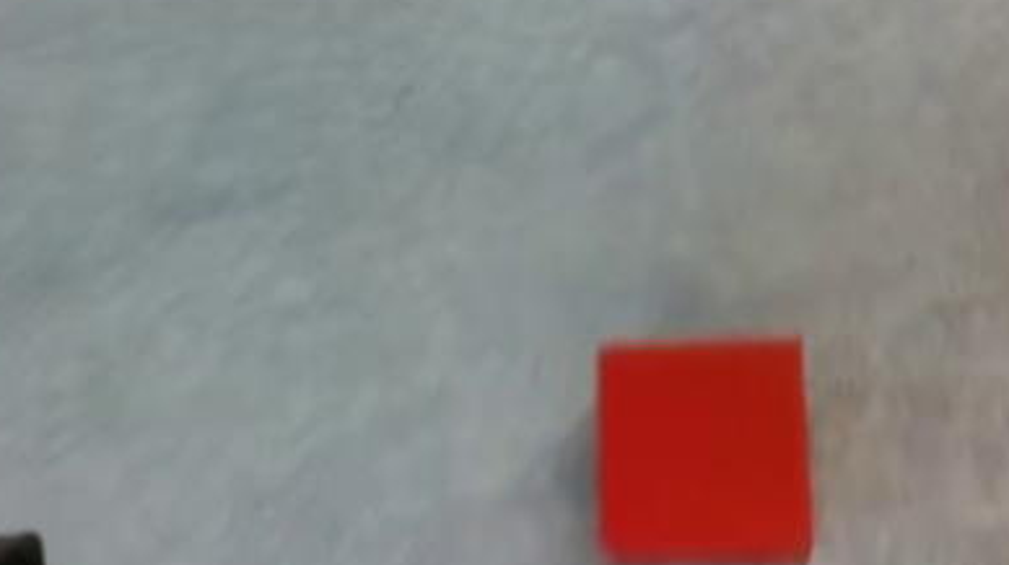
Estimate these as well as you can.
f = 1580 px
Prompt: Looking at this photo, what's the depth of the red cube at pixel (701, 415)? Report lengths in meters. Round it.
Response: 0.29

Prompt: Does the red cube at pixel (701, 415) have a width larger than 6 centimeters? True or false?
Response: false

